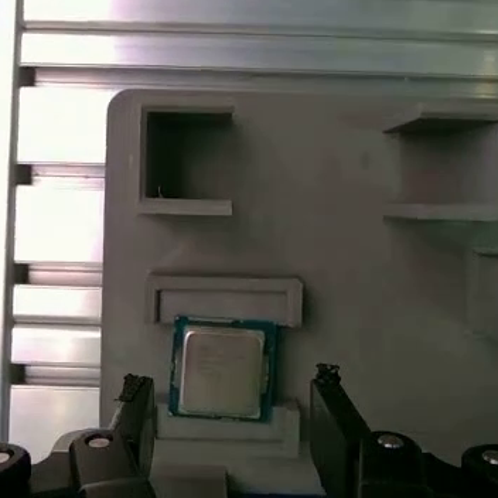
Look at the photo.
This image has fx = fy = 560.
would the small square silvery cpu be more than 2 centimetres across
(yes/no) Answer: yes
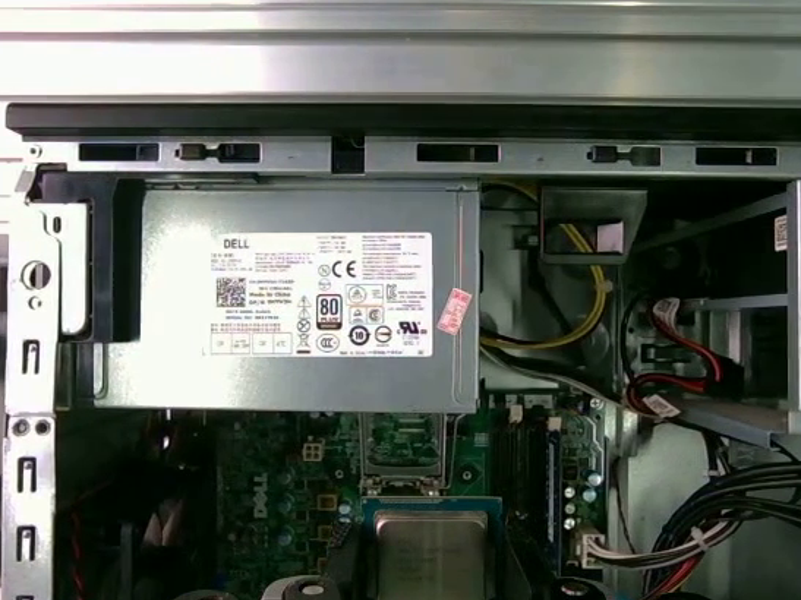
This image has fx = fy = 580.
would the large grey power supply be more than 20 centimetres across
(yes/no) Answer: no
